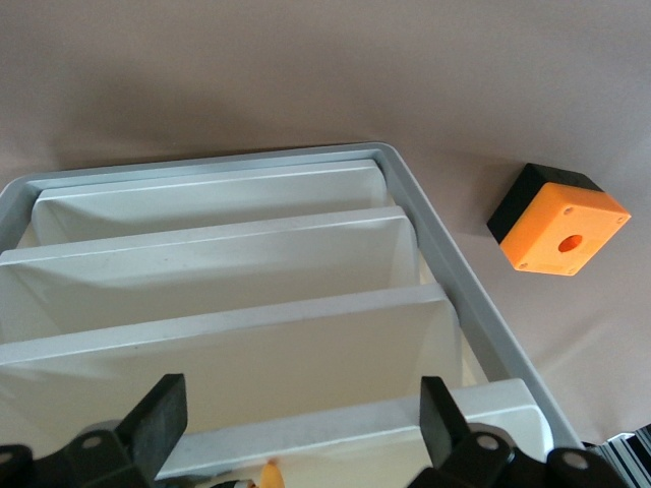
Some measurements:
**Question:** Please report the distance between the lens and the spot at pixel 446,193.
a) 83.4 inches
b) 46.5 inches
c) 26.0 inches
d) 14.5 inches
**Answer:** d) 14.5 inches

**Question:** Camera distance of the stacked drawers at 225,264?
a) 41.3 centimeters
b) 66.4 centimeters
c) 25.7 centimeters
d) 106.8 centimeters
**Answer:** c) 25.7 centimeters

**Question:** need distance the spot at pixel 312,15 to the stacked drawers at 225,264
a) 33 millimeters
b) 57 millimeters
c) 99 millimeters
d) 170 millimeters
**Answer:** d) 170 millimeters

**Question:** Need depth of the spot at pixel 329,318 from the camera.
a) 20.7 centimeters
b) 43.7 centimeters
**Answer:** a) 20.7 centimeters

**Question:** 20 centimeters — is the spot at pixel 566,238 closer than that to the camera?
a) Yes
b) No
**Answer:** b) No

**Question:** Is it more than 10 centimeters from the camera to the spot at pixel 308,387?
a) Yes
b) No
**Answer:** a) Yes

